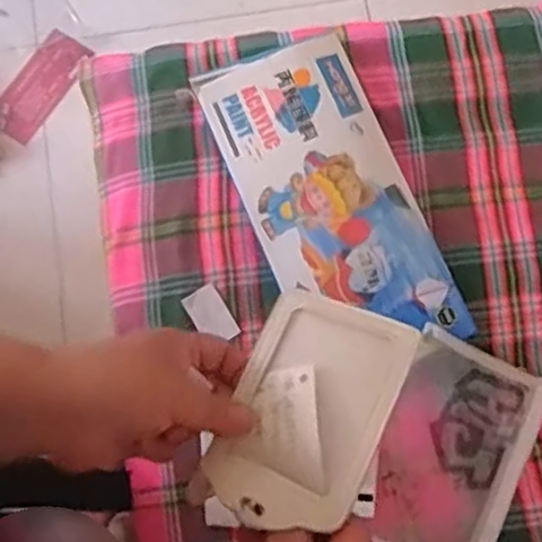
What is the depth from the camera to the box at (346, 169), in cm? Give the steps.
Opposite edges: (322, 34), (466, 340)
Real size across the view ≈ 30.6 cm
Size in pixels = √((466 − 322)² + (340 − 34)²) = 338 px
Focal length ≈ 730 px
Distance = focal length × real size ÷ size in pixels = 730 × 30.6 ÷ 338 = 66.1 cm
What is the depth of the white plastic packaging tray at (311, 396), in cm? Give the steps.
Opposite edges: (345, 304), (257, 530)
Real size across the view ≈ 13.4 cm
Size in pixels = √((345 − 257)² + (530 − 304)²) = 243 px
Distance = focal length × real size ÷ size in pixels = 730 × 13.4 ÷ 243 = 40.3 cm
